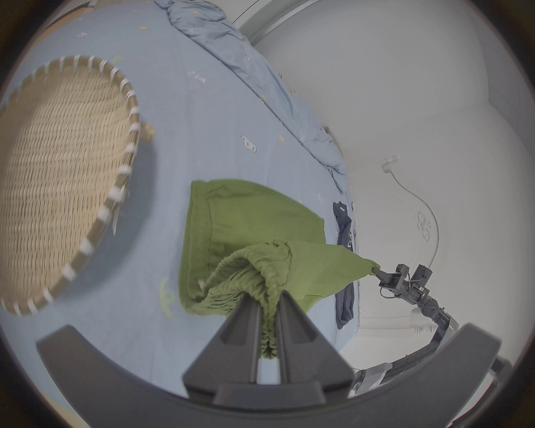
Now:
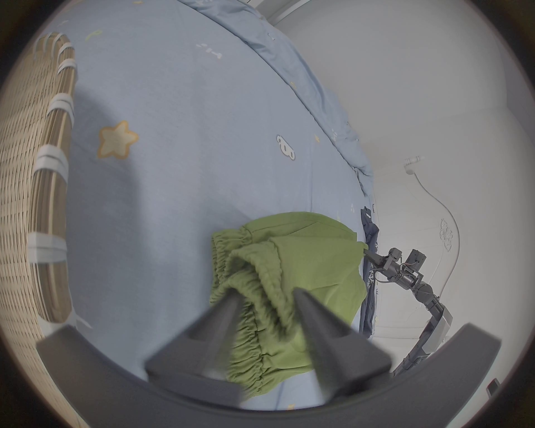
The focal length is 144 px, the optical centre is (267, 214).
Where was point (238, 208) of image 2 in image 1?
[209, 174]
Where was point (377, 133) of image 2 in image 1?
[356, 137]
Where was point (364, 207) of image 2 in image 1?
[339, 202]
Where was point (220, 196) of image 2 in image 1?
[198, 166]
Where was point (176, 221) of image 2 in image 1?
[173, 174]
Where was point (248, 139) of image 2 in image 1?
[219, 137]
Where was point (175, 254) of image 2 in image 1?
[170, 189]
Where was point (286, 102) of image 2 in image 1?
[255, 112]
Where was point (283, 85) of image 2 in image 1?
[255, 99]
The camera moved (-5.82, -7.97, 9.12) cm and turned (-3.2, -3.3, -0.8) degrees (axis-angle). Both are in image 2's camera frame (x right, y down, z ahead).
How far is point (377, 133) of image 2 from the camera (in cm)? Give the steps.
Match in image 1: (356, 137)
Lens distortion: too large to triangulate
Depth ≈ 127.2 cm
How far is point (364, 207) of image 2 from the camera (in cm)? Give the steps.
Match in image 1: (339, 202)
Lens distortion: too large to triangulate
Depth ≈ 75.7 cm
